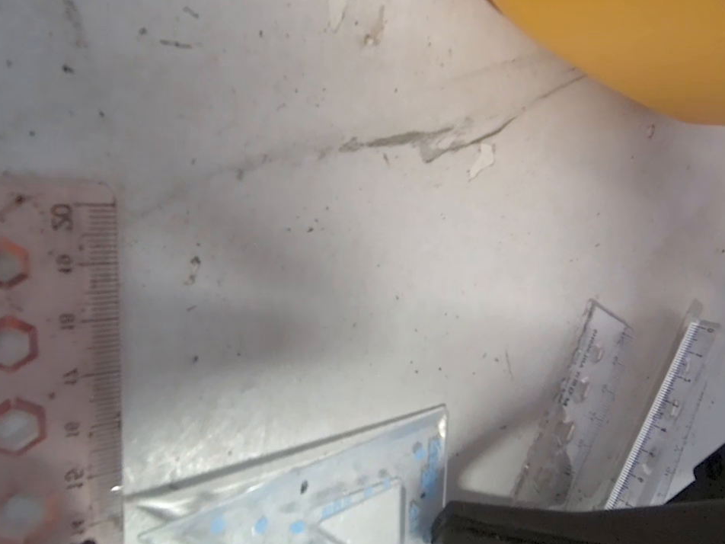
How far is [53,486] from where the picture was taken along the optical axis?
92mm

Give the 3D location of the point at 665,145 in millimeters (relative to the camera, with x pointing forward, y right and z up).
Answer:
(189, 102, 40)

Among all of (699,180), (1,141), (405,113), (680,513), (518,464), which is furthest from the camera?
(699,180)

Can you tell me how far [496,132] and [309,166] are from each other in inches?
2.27

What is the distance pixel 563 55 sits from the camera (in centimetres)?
13.8

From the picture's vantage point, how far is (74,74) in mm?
83

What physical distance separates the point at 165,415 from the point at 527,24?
4.65 inches

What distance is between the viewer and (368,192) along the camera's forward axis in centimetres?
12.2

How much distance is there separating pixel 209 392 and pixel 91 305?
3.1 centimetres

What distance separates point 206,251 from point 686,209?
0.184 metres

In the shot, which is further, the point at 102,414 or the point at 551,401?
the point at 551,401

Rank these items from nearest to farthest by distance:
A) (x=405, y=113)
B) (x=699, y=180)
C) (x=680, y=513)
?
(x=405, y=113) < (x=680, y=513) < (x=699, y=180)

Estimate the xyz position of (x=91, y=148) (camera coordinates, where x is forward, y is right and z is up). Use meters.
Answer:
(0.087, -0.048, 0.020)

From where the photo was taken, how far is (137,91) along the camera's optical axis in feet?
0.293

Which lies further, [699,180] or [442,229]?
[699,180]

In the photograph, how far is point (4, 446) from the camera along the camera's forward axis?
0.283ft

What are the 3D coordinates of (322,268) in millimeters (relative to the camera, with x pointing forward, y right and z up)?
(119, -10, 1)

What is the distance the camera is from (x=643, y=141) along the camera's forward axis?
0.182m

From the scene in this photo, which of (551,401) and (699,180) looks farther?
(699,180)

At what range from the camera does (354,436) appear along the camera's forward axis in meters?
0.134

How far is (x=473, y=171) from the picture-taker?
14.0 centimetres

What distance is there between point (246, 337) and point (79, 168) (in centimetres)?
4.6
